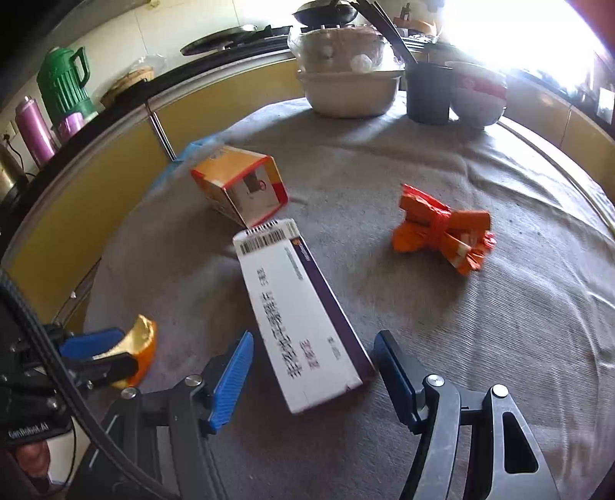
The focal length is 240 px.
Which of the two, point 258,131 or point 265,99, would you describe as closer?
point 258,131

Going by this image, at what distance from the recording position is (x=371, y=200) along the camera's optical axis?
18.9cm

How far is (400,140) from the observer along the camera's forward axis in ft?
0.821

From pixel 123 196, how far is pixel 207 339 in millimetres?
439

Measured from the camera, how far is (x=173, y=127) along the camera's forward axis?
361mm

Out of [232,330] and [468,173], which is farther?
[468,173]

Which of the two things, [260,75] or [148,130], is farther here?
[260,75]

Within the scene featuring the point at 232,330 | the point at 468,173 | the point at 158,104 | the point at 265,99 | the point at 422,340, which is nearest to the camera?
the point at 422,340

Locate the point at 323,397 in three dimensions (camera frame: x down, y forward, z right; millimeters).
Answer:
(58, 98, 6)

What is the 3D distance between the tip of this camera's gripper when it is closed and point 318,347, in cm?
1.8

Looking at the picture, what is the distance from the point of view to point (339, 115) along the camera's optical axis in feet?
1.016

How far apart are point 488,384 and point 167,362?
20.3 cm

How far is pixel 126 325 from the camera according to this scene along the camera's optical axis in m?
0.154

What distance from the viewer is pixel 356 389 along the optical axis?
0.111 m

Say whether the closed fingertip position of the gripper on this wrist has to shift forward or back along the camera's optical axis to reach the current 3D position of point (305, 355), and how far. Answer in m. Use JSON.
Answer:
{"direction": "back", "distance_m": 0.019}

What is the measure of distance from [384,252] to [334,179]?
9.8 centimetres

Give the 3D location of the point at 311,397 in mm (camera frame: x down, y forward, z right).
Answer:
(59, 99, 0)

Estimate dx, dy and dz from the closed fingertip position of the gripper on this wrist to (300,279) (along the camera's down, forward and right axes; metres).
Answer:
(-0.032, 0.005, -0.007)

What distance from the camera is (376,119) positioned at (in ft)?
0.979

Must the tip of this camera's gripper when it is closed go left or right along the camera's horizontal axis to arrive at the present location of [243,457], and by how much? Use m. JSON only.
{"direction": "left", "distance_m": 0.037}

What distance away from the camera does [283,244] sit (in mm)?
152

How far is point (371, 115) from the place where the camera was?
302mm

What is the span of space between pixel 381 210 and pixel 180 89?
47.5 cm

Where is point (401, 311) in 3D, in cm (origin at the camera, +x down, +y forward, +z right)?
(2.4, 13.1, 5.3)

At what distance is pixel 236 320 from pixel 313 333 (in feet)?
0.187

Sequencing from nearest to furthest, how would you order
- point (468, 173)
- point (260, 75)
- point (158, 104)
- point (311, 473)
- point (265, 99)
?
1. point (311, 473)
2. point (468, 173)
3. point (158, 104)
4. point (260, 75)
5. point (265, 99)

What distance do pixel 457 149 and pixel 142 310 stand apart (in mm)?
384
